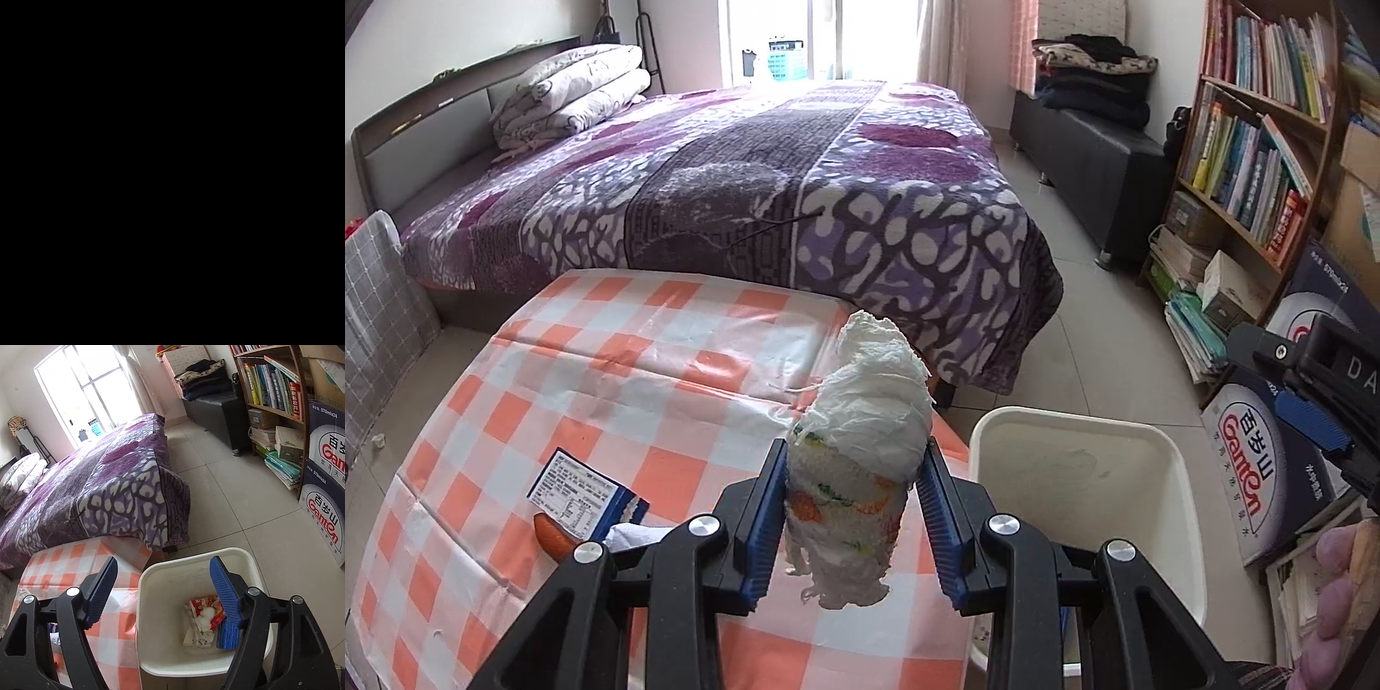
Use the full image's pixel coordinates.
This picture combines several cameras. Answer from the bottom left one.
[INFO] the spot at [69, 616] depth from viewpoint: 52 millimeters
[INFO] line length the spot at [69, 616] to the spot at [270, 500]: 797 millimeters
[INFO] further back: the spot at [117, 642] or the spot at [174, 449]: The spot at [174, 449]
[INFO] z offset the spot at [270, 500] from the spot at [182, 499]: 183 millimeters
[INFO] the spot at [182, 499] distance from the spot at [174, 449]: 1066 millimeters
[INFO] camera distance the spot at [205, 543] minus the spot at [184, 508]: 139 millimeters
